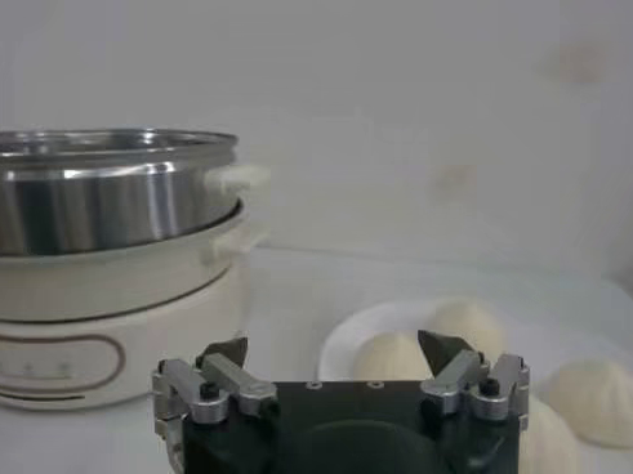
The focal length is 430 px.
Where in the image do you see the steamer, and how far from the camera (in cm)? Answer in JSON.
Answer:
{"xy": [67, 193], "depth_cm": 29.6}

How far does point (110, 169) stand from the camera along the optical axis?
30.7 cm

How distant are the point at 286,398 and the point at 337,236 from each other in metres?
0.583

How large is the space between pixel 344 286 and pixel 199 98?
415mm

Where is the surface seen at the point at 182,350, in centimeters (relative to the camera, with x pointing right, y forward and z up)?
(-12.4, 38.9, -10.6)

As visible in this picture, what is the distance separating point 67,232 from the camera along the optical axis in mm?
302

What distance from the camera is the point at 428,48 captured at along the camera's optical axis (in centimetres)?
63.9

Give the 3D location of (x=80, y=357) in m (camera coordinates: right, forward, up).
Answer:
(-0.194, 0.345, -0.099)

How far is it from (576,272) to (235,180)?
57.8 cm

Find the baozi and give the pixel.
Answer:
(389,357)

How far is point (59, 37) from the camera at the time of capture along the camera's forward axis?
0.764m

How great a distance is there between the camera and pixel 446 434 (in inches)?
5.44

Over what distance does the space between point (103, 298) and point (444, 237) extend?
52.8 centimetres

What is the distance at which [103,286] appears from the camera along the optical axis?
1.098ft

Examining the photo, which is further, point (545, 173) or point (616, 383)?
point (545, 173)

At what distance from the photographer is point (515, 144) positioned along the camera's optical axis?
648 mm

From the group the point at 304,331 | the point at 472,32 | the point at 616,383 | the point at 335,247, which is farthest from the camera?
the point at 335,247

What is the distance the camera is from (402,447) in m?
0.128

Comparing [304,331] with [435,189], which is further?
[435,189]
